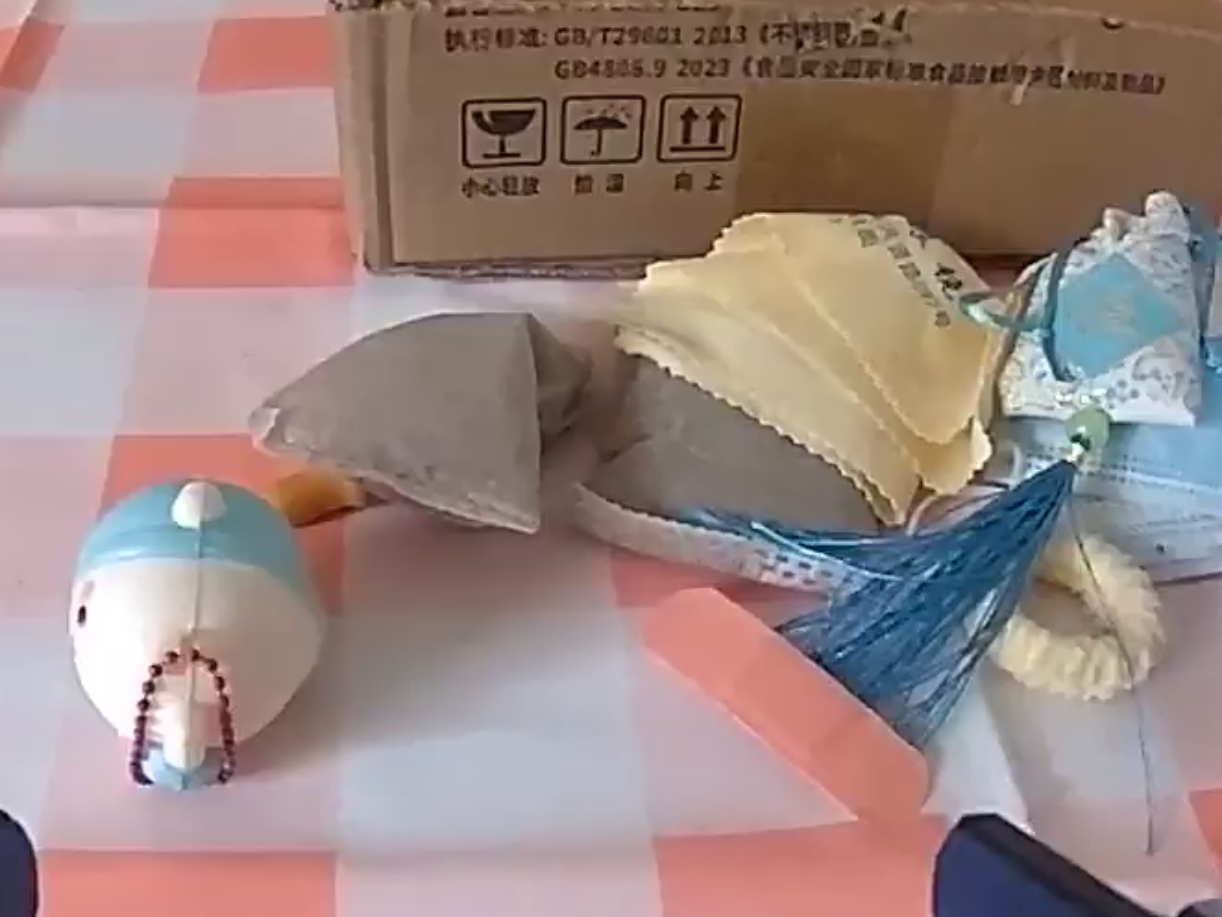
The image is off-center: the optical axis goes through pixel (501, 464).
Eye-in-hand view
The camera defines the axes x right, y forward, z up. What's the position of the blue-and-white plush toy relative to it in metres?

(-0.047, 0.221, -0.021)

